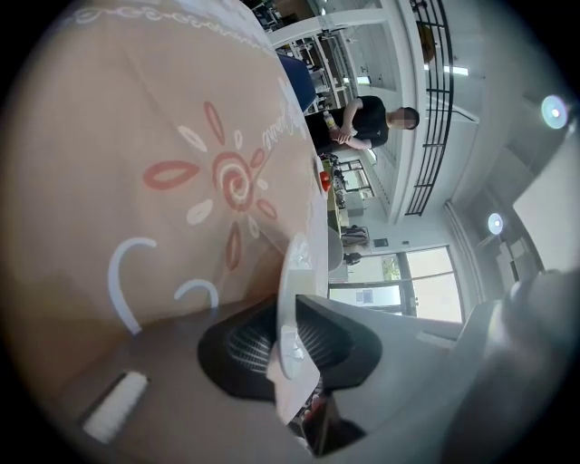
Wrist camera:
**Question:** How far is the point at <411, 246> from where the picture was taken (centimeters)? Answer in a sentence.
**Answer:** The point at <411, 246> lies at roughly 324.3 cm from the camera.

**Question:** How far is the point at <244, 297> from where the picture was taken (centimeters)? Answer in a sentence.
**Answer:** The point at <244, 297> lies at roughly 8.6 cm from the camera.

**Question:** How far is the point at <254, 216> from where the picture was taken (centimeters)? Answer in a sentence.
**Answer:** The point at <254, 216> lies at roughly 10.7 cm from the camera.

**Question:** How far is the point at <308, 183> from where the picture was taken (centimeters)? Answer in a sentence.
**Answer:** The point at <308, 183> lies at roughly 28.8 cm from the camera.

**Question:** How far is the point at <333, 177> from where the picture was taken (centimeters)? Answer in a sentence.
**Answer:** The point at <333, 177> lies at roughly 167.0 cm from the camera.

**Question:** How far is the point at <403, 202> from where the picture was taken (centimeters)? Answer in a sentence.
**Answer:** The point at <403, 202> lies at roughly 320.1 cm from the camera.

